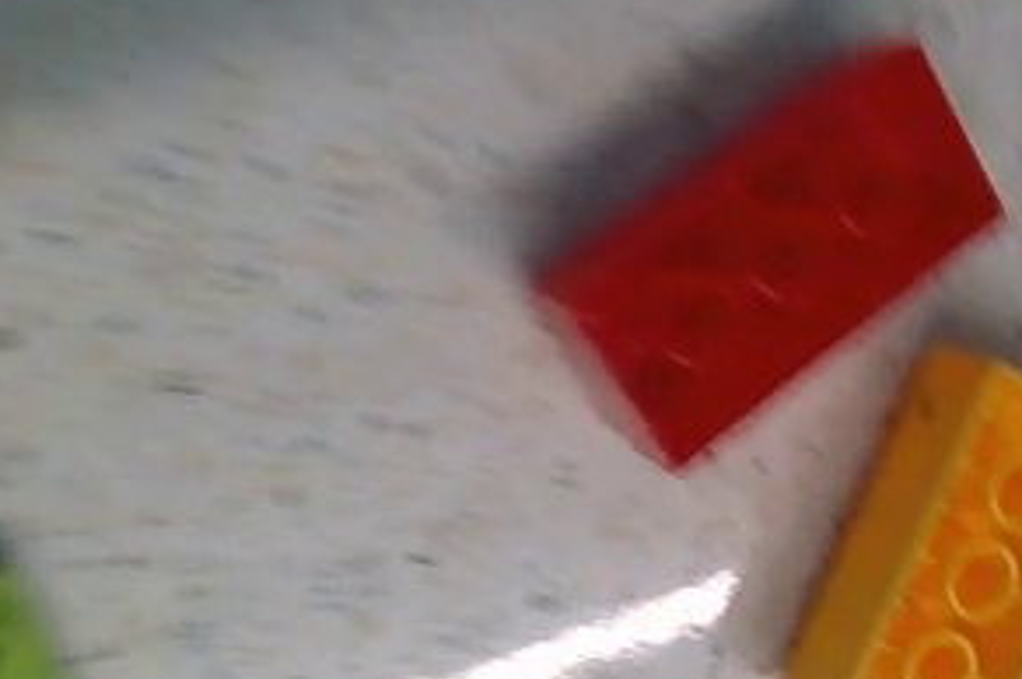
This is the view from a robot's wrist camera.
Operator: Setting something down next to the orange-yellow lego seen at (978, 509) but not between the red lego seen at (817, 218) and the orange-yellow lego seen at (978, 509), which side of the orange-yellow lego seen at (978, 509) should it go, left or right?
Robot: Right
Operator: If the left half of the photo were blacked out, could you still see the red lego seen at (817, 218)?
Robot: Yes
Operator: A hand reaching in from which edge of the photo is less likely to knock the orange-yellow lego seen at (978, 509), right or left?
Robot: Left
